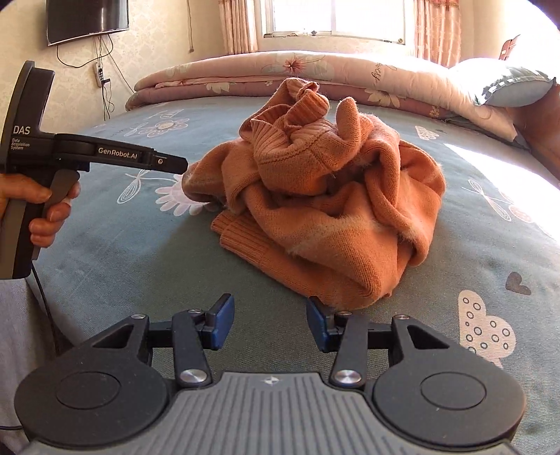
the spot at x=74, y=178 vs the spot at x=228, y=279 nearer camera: the spot at x=74, y=178
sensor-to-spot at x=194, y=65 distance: 1.058 m
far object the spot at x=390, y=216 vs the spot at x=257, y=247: the spot at x=257, y=247
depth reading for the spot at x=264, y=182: 0.222 m
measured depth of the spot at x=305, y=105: 0.210 m
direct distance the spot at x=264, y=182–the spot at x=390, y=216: 0.109 m
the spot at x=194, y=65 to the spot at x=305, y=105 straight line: 1.216 m
